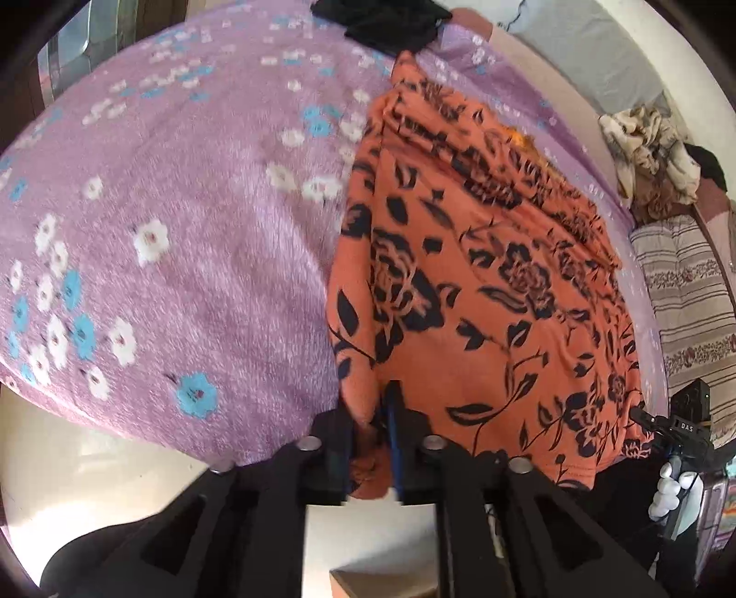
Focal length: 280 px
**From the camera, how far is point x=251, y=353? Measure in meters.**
0.117 meters.

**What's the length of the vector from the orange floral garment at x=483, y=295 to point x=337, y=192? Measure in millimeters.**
Straight line: 115 millimeters.

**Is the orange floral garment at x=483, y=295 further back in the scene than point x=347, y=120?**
Nope

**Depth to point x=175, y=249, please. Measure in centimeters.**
That's 11.4 centimeters.

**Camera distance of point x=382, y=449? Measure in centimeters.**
10.6 centimeters or so.

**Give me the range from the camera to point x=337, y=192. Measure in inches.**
Its depth is about 6.4 inches.

